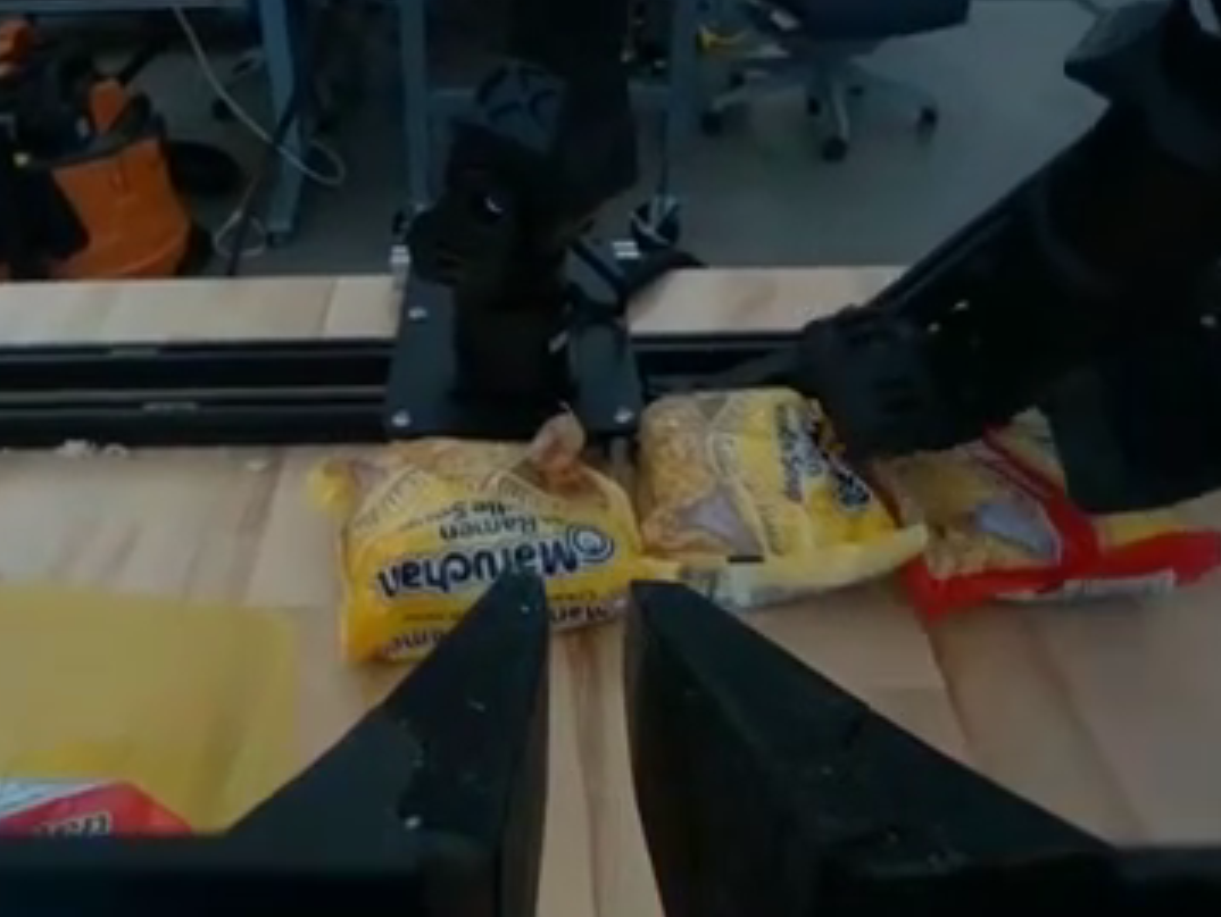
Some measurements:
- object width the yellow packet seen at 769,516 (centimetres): 9
